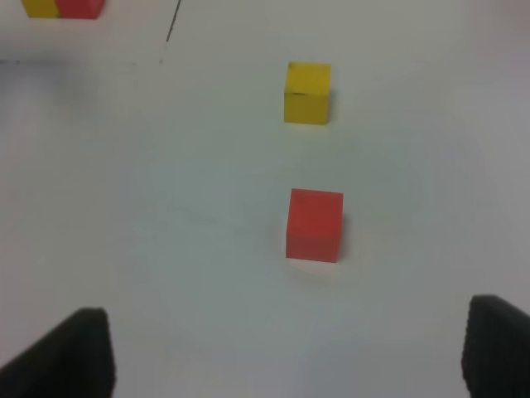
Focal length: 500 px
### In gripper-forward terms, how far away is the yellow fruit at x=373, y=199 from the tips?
I don't see a yellow fruit.

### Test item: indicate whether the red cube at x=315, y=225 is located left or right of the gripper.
Right.

